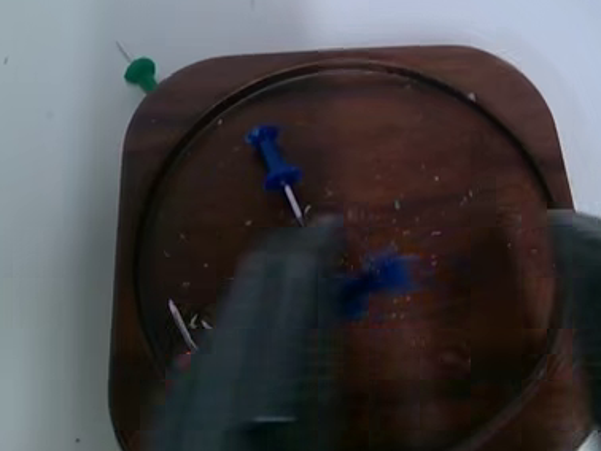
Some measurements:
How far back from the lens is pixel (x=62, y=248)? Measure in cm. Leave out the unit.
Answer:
14.1
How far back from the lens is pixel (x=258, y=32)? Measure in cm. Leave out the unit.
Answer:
16.0
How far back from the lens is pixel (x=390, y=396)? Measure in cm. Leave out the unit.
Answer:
11.6
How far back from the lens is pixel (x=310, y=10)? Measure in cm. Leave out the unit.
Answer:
16.2
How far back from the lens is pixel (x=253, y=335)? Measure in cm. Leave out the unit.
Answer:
7.0
